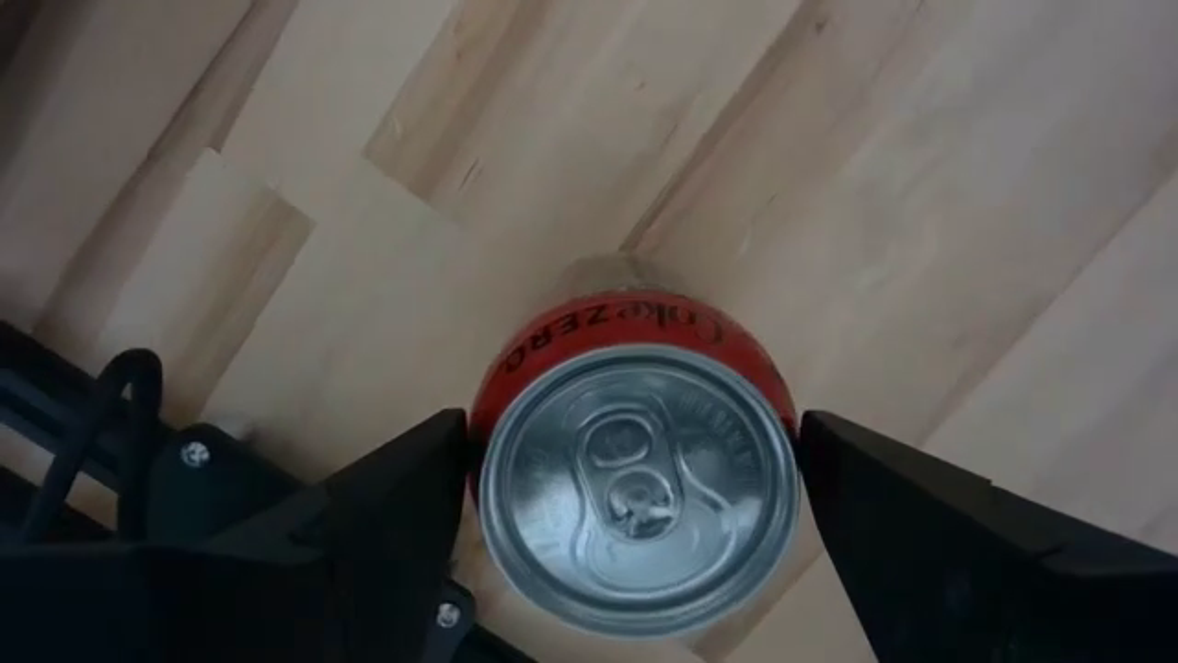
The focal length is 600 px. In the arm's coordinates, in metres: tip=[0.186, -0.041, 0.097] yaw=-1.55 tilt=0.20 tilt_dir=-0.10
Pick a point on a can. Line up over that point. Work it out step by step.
Can: at (635, 422)
Spot straight below the gripper: (647, 441)
Gap right in the picture ≈ -0.004 m
Gap up in the picture ≈ 0.006 m
Picture right, in the arm's axes = (cos(yaw), sin(yaw)) = (cos(-1.55), sin(-1.55)) = (0.021, -1.000)
Picture up, in the arm's axes = (-sin(yaw), cos(yaw)) = (1.000, 0.021)
Move = gap right × picture right + gap up × picture up = -0.004 × (0.021, -1.000) + 0.006 × (1.000, 0.021) = (0.006, 0.004) m
New position = tip + move = (0.186, -0.041) + (0.006, 0.004) = (0.192, -0.037) m
Distance to move = √(0.006² + 0.004²) = 0.007 m
Lined up to begin with (within 0.02 m)? 0.007 < 0.02, so yes
